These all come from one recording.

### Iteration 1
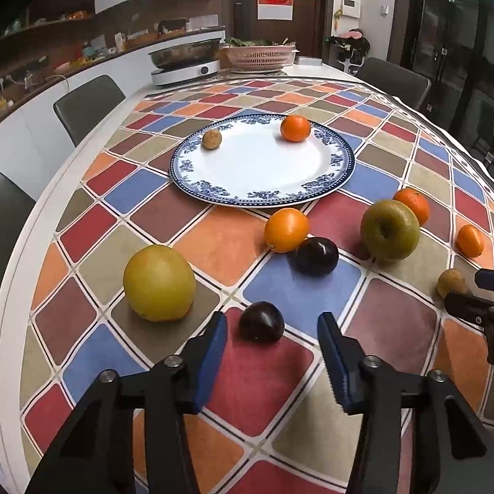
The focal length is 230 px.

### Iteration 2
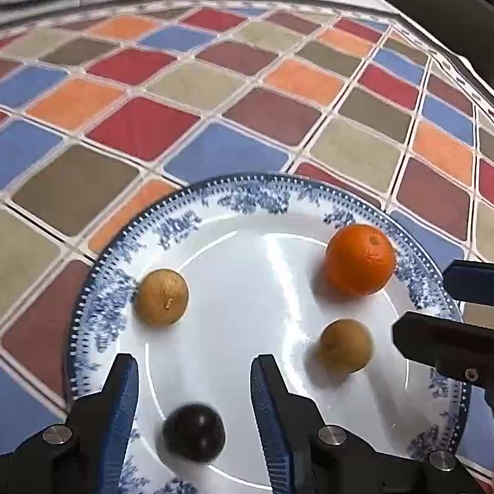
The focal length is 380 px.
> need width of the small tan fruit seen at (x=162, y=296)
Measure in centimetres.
3 cm.
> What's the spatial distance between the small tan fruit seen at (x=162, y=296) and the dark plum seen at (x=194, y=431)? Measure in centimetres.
7 cm.
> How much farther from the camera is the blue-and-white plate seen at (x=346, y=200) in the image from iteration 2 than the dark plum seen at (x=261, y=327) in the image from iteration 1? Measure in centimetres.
10 cm.
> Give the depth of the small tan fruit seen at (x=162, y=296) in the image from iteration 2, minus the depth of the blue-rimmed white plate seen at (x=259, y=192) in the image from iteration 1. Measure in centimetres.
-3 cm.
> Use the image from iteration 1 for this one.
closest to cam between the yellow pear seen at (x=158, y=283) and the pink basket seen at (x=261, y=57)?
The yellow pear.
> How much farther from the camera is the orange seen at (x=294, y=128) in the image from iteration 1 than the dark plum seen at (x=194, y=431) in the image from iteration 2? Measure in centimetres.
12 cm.
